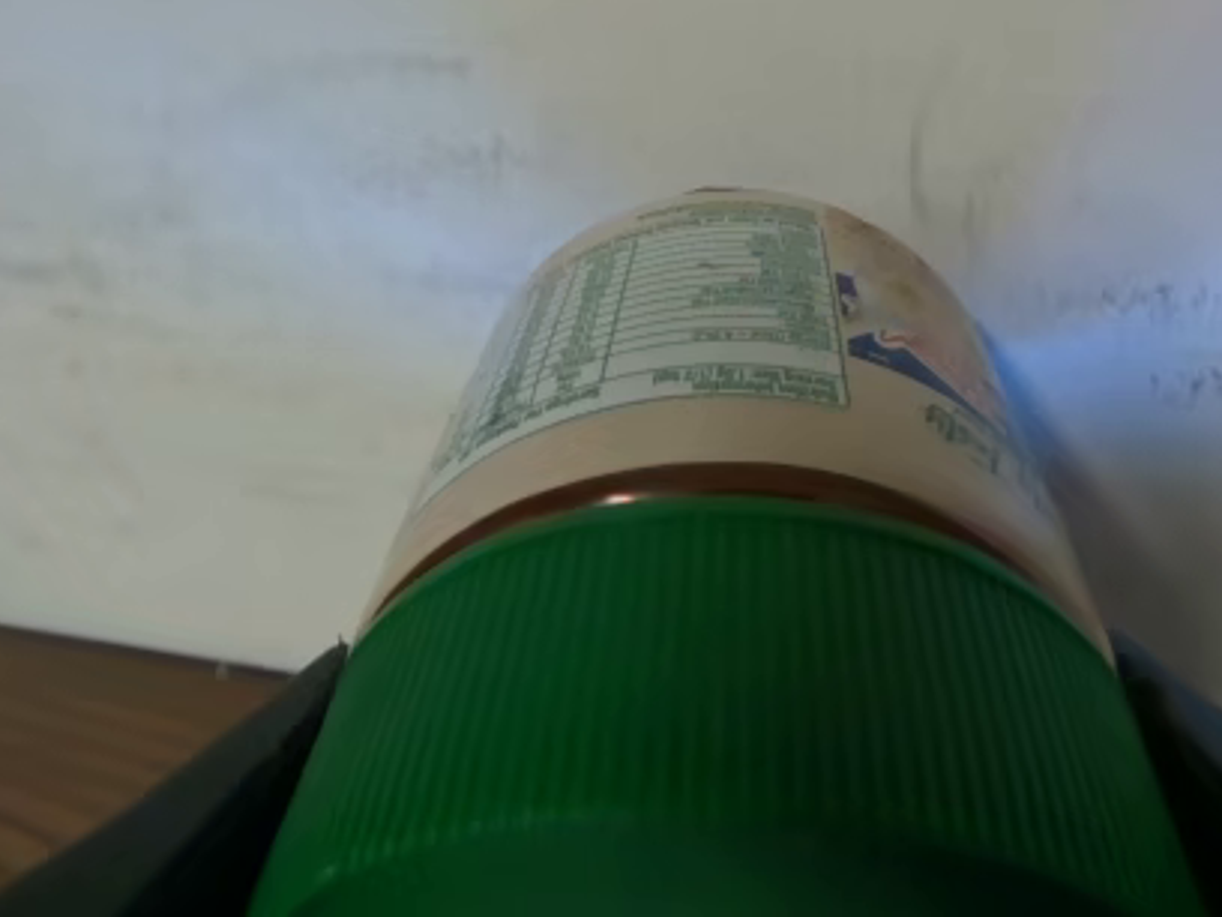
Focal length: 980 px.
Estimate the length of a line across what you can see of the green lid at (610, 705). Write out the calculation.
Actual size ≈ 5.6 cm
Edge pixels: (333, 705), (1124, 705)
Size in the image = 1124 - 333 = 791 px
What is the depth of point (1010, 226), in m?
0.14
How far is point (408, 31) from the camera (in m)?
0.14
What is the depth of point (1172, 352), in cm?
14.4
